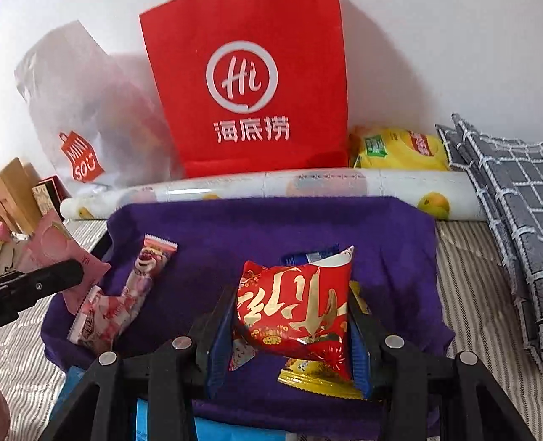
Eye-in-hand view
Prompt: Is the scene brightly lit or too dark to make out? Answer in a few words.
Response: Brightly lit

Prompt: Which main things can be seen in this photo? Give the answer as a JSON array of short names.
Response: ["purple box", "red bag", "white plastic bag", "printed roll", "red and gold packet", "pink packets", "yellow packets", "grey checked cloth", "black gripper"]

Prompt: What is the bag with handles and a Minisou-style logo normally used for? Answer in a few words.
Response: Carrying shopping

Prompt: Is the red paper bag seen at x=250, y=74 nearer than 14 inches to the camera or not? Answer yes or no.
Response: yes

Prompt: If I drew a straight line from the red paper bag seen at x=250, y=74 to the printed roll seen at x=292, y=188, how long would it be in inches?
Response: approx. 5.3 inches

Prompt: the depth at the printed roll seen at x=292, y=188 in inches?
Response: approx. 10.6 inches

